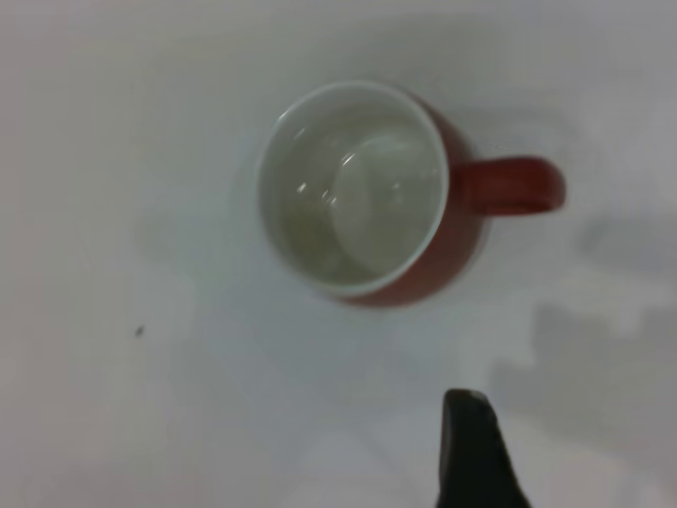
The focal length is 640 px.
Quick one: depth of pixel x=146, y=57 in meters? Format: JSON Answer: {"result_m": 0.355}
Pixel x=99, y=460 — depth in meters? Format: JSON Answer: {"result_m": 0.360}
How much is the distance from the red cup near x=365, y=191 to pixel x=99, y=460 in meters? Format: JSON Answer: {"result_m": 0.210}
Report the depth value at the red cup near x=365, y=191. Give it in meters. Format: JSON Answer: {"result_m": 0.318}
